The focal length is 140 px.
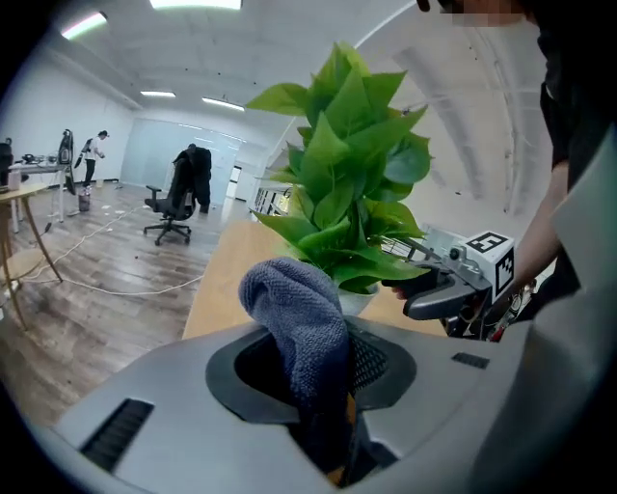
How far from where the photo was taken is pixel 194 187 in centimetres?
137.6

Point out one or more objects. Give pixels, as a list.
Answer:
- leaves (351, 194)
- office chair (173, 198)
- blue-grey cloth (299, 318)
- distant person (91, 153)

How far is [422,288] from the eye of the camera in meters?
0.214

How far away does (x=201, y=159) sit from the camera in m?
1.225

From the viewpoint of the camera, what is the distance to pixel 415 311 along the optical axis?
0.134 metres

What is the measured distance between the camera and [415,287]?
0.218 m

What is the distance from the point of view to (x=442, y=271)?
0.200m

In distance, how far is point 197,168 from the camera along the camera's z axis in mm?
1241

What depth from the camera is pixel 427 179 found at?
4481mm
